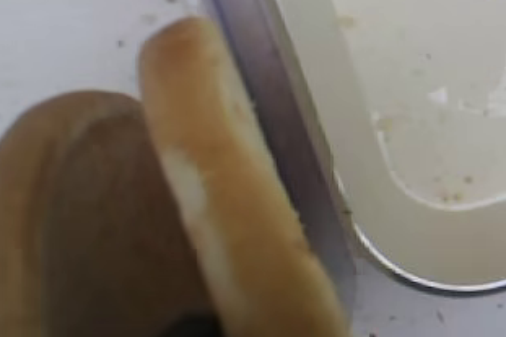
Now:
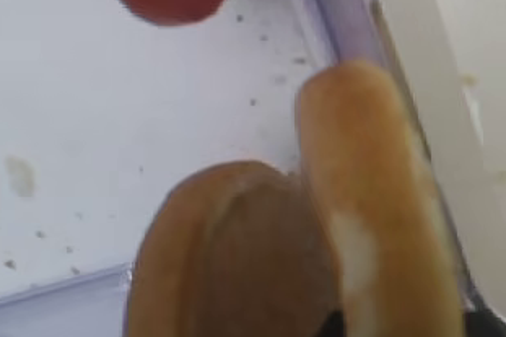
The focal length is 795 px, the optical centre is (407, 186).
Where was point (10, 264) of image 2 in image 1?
out of view
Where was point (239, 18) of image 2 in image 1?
out of view
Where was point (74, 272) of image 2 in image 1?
out of view
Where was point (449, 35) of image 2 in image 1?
out of view
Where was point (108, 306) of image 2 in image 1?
out of view
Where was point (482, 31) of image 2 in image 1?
out of view
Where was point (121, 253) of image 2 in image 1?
out of view
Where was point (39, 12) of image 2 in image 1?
out of view
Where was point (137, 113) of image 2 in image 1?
out of view
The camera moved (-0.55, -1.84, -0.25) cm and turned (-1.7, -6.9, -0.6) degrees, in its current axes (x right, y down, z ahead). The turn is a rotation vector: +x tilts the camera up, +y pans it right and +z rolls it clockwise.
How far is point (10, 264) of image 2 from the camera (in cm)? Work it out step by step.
Same point in image 1: out of view, so can't triangulate
Estimated depth ≈ 21.7 cm
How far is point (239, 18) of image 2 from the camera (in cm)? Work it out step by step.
Same point in image 1: out of view, so can't triangulate
Estimated depth ≈ 18.3 cm
